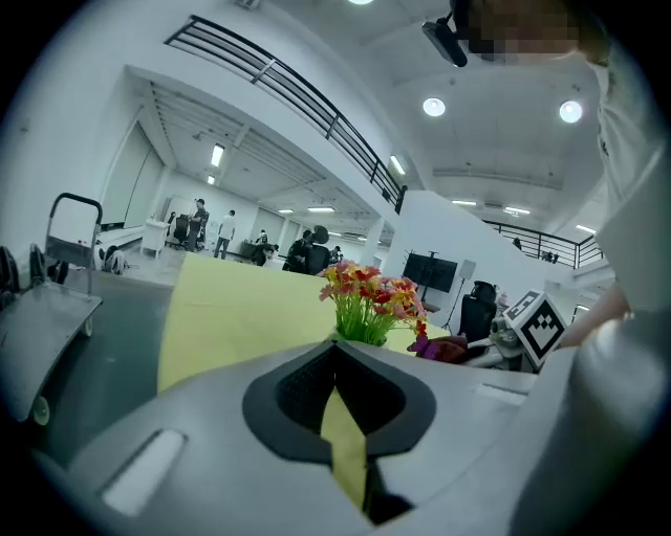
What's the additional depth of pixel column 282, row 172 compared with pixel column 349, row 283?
315 cm
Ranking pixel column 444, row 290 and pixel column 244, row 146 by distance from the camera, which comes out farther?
pixel column 444, row 290
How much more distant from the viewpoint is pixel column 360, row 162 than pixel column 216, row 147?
106 cm
